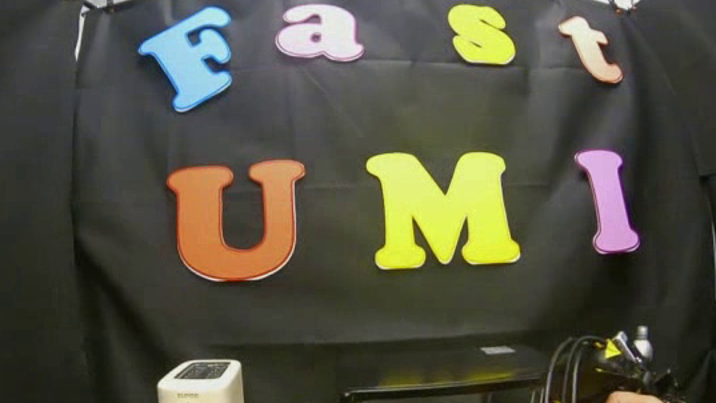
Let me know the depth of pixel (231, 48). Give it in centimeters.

Depth: 101.3 centimeters.

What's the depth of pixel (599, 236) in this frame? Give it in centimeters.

About 89.5 centimeters.

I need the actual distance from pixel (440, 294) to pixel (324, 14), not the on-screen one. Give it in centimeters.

I get 84.8 centimeters.

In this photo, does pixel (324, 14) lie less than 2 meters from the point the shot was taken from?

Yep

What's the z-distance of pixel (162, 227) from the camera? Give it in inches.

I'd estimate 34.5 inches.

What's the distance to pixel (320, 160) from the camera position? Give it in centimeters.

Around 95.4 centimeters.

